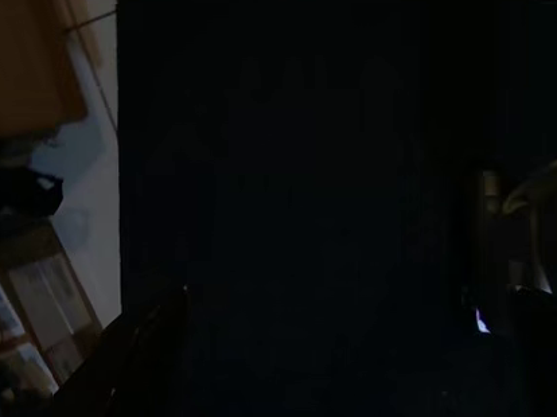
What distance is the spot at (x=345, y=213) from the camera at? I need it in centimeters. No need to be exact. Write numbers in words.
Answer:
Sixty-four centimetres
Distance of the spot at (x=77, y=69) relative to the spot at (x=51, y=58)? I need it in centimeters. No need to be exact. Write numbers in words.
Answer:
Ten centimetres
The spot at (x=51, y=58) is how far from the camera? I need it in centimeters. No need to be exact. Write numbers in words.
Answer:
Sixty centimetres
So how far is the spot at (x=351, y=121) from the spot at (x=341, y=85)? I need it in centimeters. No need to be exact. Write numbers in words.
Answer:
Four centimetres
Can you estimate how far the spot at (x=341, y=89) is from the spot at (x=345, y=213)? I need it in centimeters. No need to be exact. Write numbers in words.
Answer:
Fourteen centimetres
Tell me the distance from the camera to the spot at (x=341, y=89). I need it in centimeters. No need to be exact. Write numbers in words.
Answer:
Sixty-three centimetres
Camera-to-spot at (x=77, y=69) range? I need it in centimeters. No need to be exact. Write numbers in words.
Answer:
Seventy centimetres
